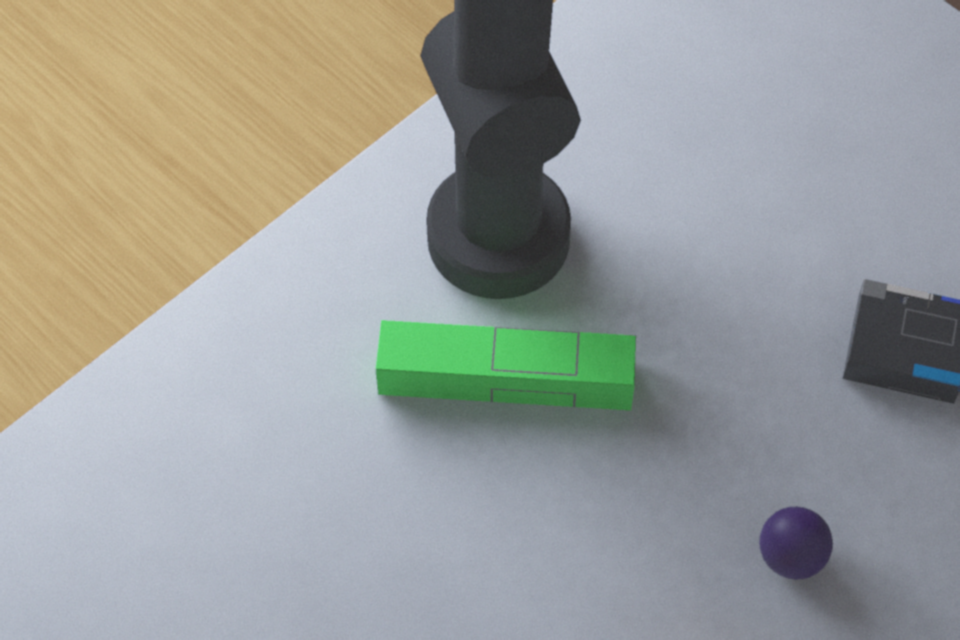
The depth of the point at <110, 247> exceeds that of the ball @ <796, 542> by 0.91 meters.
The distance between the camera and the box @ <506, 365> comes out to 1.40 meters.
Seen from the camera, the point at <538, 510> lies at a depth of 1.38 meters.
